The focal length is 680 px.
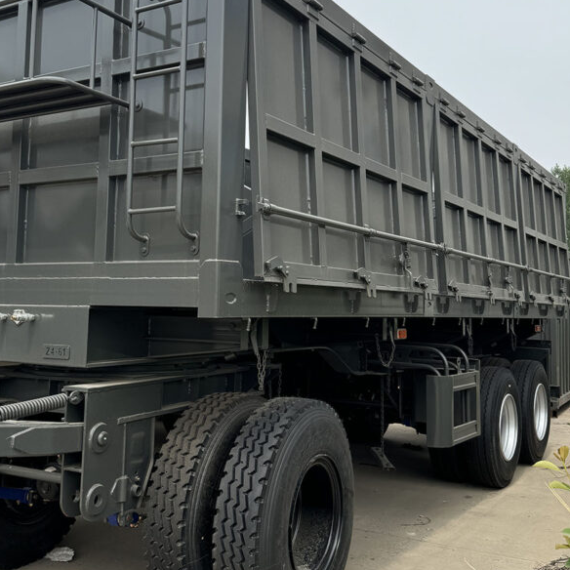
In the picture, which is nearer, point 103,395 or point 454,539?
point 103,395

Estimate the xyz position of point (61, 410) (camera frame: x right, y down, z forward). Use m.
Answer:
(-1.11, 0.62, 3.37)

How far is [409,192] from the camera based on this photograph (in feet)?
16.3

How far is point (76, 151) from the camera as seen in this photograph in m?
3.49

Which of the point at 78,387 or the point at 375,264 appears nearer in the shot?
the point at 78,387

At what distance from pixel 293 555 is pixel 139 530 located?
2086mm

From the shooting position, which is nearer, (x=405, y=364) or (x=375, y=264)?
(x=375, y=264)

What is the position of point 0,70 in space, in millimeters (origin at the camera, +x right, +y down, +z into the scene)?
(-1597, -1203, 3784)

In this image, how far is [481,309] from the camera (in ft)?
20.4

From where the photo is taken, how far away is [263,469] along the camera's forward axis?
3.27 metres

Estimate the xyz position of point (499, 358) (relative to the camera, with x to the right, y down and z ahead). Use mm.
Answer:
(2302, 790, 7433)

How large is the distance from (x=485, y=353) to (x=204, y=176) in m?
5.70

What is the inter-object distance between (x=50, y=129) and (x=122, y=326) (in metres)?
1.12

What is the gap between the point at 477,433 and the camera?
5.88 metres

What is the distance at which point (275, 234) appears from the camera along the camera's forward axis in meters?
3.29

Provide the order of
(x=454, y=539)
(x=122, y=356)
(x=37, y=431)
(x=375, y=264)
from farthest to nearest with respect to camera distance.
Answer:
(x=454, y=539), (x=375, y=264), (x=122, y=356), (x=37, y=431)

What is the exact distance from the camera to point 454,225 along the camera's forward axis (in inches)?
224

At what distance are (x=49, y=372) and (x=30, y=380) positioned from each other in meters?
0.16

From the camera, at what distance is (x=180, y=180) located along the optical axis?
295cm

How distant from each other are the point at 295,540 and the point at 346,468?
0.48 meters

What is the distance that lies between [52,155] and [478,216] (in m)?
4.03

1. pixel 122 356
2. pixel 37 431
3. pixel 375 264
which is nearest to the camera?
pixel 37 431

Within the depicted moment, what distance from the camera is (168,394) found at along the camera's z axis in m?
3.61
